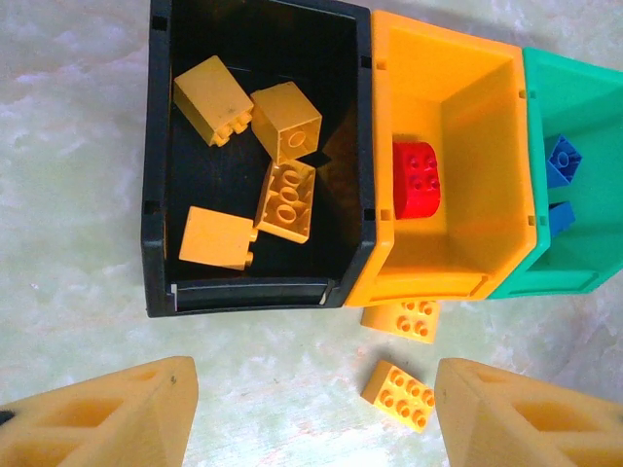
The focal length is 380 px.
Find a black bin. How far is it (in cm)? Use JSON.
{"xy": [308, 43], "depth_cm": 24.2}
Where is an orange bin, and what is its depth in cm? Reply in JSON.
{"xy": [449, 88], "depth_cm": 30.3}
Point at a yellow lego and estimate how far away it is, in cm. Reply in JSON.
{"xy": [208, 96], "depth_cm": 23.2}
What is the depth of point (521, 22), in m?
0.378
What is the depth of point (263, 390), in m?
0.263
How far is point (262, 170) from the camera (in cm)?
27.2
